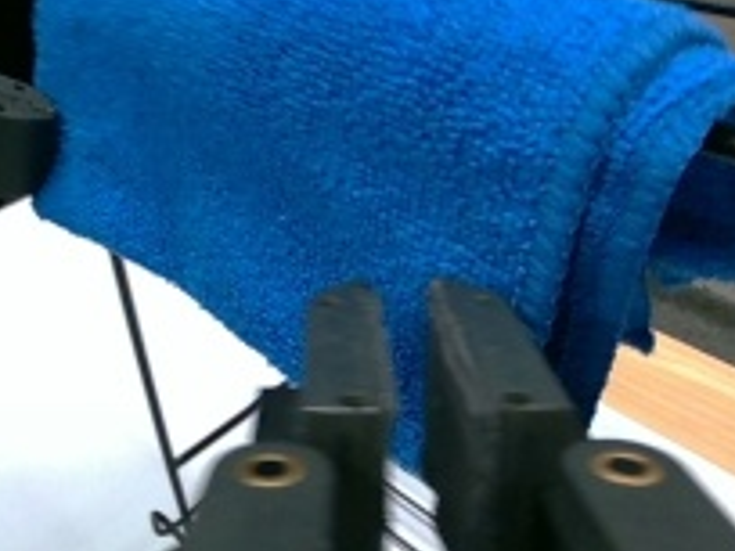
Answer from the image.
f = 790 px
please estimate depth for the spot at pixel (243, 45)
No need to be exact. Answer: 14 cm
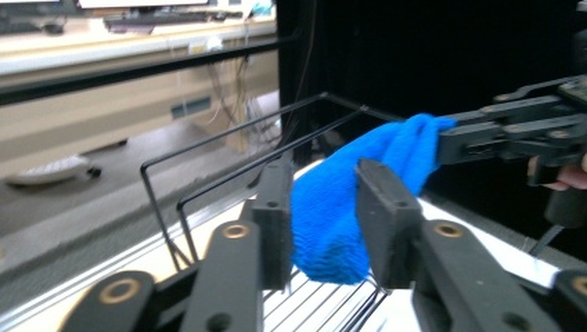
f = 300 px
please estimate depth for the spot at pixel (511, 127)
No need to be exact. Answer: 19 cm
